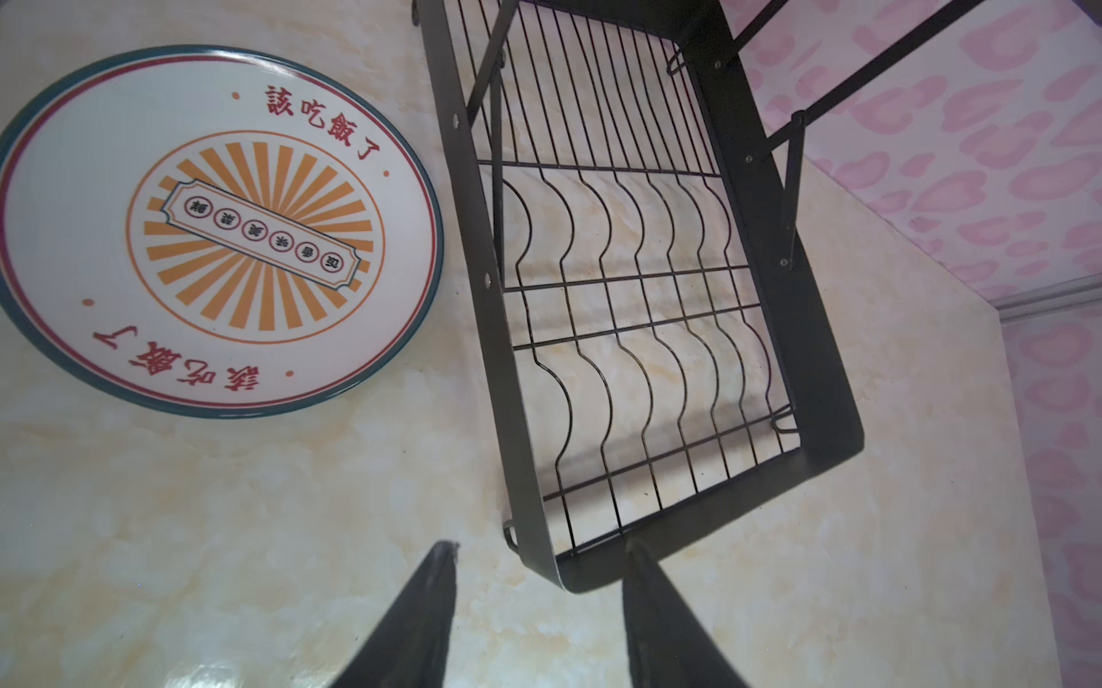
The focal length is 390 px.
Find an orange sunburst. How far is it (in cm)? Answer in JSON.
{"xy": [212, 249], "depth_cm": 21.2}
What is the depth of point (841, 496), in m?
0.381
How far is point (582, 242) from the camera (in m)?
0.308
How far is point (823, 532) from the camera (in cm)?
36.0
